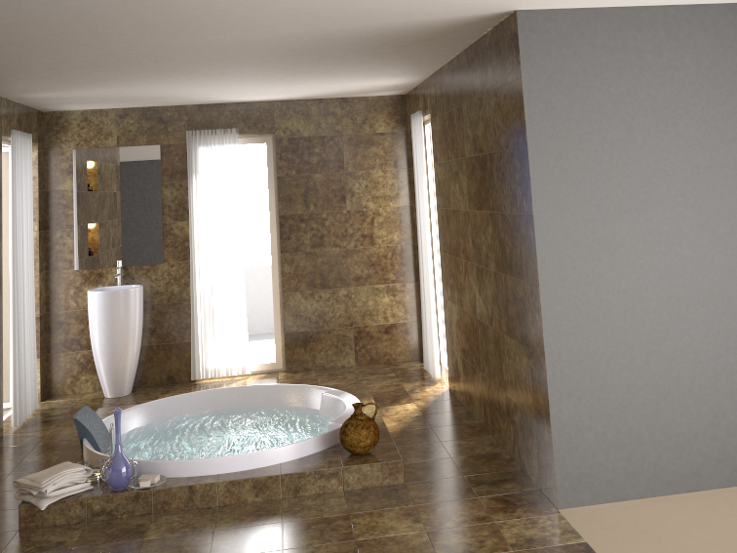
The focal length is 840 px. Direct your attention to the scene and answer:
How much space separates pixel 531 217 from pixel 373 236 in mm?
3825

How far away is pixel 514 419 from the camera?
5128 mm

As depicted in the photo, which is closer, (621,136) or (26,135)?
(621,136)

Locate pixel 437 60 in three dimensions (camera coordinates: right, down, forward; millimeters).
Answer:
(492, -1524, 5891)

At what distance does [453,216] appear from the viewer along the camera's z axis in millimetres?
6273

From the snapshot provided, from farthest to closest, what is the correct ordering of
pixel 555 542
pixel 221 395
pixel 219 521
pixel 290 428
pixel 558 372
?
pixel 221 395 → pixel 290 428 → pixel 219 521 → pixel 558 372 → pixel 555 542

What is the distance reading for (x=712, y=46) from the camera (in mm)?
4347

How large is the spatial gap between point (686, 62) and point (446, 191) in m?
2.43

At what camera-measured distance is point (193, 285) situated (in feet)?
26.0

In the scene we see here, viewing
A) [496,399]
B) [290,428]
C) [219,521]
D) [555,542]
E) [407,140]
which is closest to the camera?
[555,542]

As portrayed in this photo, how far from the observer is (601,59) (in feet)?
14.1

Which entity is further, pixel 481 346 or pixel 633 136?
pixel 481 346

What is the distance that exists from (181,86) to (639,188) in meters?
3.70

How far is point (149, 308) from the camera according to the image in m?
7.93

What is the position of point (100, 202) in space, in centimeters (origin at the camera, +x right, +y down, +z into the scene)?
(-242, -68, 778)

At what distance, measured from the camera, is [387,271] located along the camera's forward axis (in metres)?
8.14

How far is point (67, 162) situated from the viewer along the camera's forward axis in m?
7.73

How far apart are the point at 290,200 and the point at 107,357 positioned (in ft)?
6.69

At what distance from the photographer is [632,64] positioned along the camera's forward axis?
4310 millimetres

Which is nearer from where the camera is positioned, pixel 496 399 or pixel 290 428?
pixel 496 399

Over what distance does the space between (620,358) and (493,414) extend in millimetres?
1347

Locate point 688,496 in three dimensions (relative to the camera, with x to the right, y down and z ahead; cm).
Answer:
(160, 107, 449)

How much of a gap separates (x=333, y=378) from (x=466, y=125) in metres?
2.99
